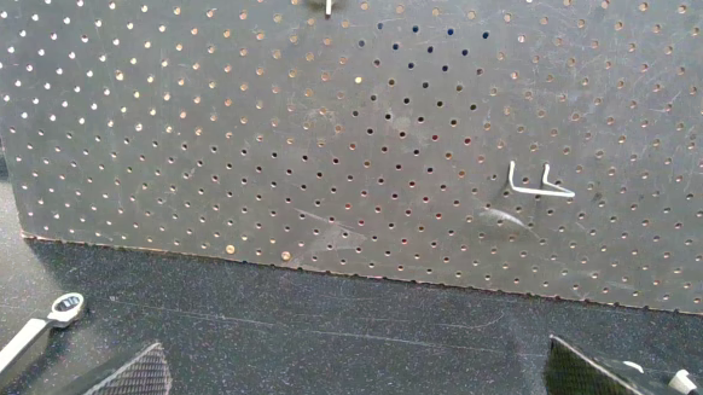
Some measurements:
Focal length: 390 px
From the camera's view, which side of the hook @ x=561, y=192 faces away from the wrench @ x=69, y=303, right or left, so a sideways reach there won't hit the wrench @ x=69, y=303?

Right.

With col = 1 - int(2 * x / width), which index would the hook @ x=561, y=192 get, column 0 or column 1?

Column 0.

